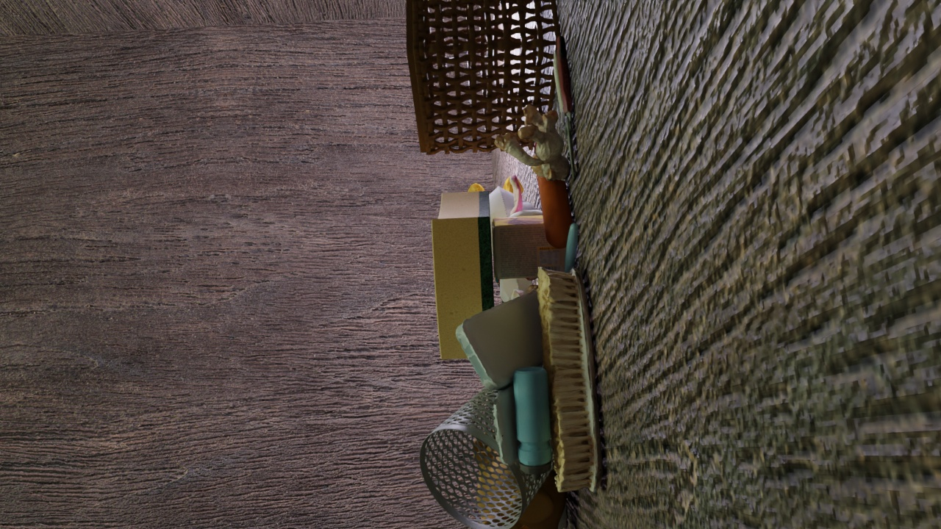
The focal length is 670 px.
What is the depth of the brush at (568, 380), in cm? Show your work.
Opposite edges: (559, 272), (580, 489)
True size across the view ≈ 26.4 cm
Size in the image = √((580 - 559)² + (489 - 272)²) = 218 px
Distance = focal length × true size / size in the image = 670 × 26.4 / 218 = 81.1 cm
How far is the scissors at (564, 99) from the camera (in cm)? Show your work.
Opposite edges: (556, 37), (574, 178)
True size across the view ≈ 18.3 cm
Size in the image = √((574 - 556)² + (178 - 37)²) = 142 px
Distance = focal length × true size / size in the image = 670 × 18.3 / 142 = 86.3 cm
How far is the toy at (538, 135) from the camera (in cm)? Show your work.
Opposite edges: (536, 108), (537, 175)
True size across the view ≈ 9.1 cm
Size in the image = √((537 - 536)² + (175 - 108)²) = 67 px
Distance = focal length × true size / size in the image = 670 × 9.1 / 67 = 91.0 cm
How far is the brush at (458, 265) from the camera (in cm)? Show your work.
Opposite edges: (457, 192), (464, 359)
True size across the view ≈ 24.6 cm
Size in the image = √((464 - 457)² + (359 - 192)²) = 167 px
Distance = focal length × true size / size in the image = 670 × 24.6 / 167 = 98.7 cm
